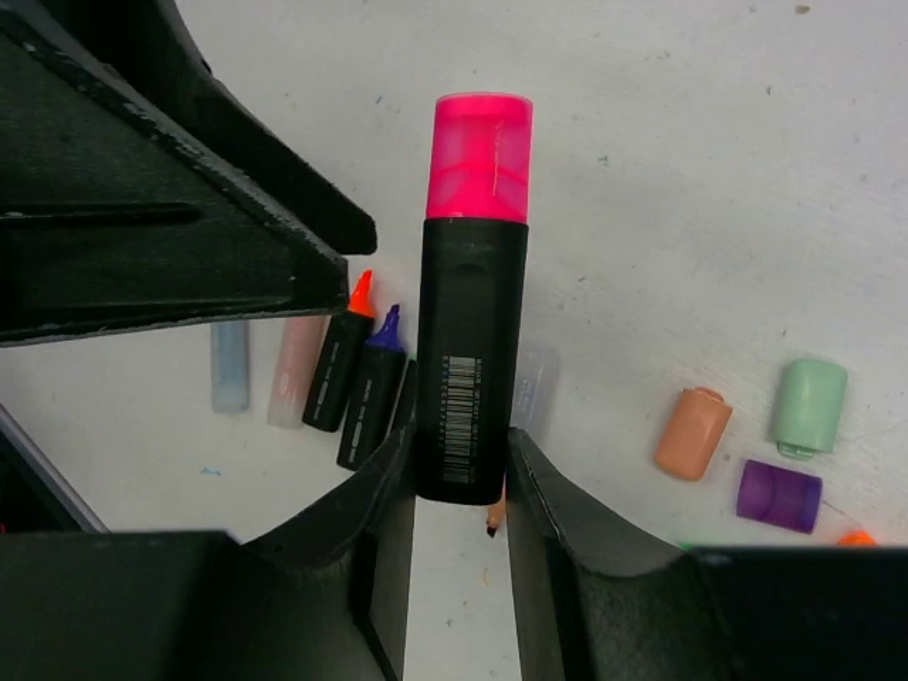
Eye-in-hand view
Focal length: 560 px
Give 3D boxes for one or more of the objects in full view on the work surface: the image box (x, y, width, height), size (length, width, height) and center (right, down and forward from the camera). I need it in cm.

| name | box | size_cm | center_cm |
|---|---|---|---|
| green marker cap | [772, 359, 75, 101] | [4.4, 2.5, 1.8] | [16.0, 3.1, 24.8] |

